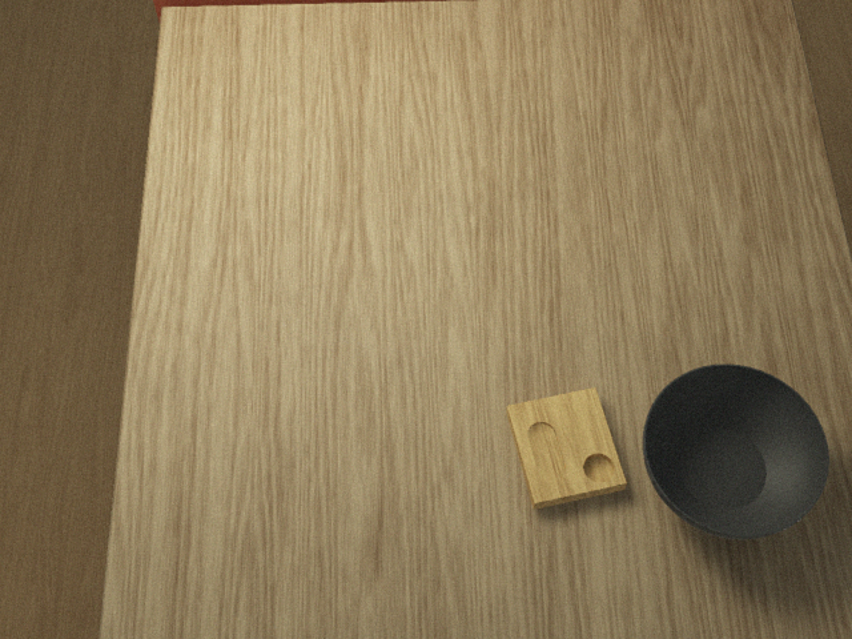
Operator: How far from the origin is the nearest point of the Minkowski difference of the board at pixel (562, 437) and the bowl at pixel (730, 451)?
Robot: about 22 mm
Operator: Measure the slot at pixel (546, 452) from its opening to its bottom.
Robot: about 4 mm
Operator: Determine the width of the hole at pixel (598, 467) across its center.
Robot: about 25 mm
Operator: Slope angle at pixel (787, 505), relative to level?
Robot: about 44 degrees
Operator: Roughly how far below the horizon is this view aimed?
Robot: about 62 degrees
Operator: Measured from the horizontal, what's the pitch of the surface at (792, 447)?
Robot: about 42 degrees
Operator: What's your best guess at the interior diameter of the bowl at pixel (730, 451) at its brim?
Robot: about 143 mm
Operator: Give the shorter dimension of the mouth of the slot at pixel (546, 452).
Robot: about 23 mm
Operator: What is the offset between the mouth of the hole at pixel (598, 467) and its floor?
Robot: about 8 mm
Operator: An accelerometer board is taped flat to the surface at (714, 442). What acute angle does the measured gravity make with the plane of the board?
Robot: about 90 degrees
